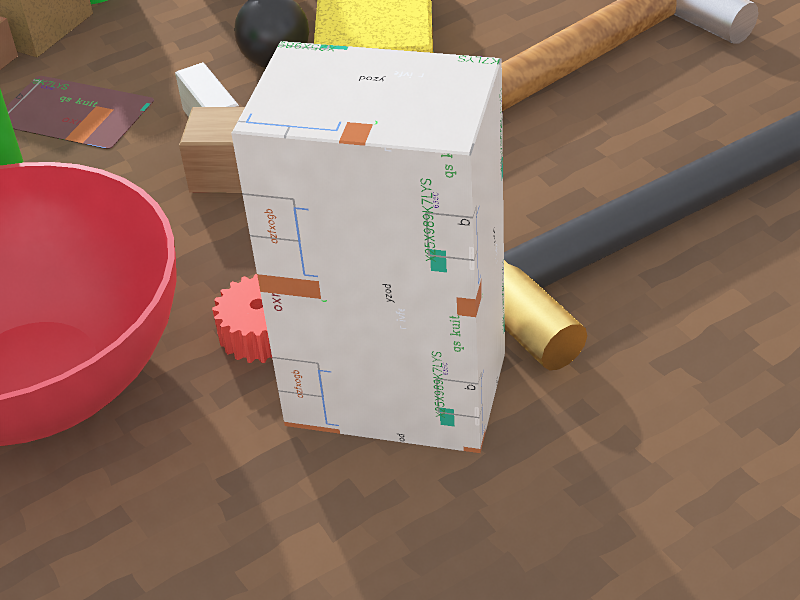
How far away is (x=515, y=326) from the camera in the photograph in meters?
0.636

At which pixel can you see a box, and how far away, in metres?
(379, 238), 0.526 metres

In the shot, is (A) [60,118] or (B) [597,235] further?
(A) [60,118]

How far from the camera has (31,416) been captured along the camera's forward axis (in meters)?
0.566

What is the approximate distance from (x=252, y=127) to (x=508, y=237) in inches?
9.22

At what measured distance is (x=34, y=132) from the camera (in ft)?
2.638

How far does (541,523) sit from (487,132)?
6.75 inches

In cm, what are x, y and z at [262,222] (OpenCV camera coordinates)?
(-5.5, -3.1, 53.4)

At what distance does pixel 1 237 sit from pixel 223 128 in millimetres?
134

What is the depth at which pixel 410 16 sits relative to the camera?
80.7cm

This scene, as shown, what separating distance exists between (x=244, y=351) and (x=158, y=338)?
5.8cm

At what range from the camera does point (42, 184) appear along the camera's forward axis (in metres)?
0.674

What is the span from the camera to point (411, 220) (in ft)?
1.690

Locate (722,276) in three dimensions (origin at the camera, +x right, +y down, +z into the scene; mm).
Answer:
(163, -12, 677)

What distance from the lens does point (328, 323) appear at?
56.6cm

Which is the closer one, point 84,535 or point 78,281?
point 84,535

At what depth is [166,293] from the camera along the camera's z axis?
599 mm

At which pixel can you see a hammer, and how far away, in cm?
[624, 229], 67.8 cm

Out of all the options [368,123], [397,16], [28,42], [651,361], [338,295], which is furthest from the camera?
[28,42]
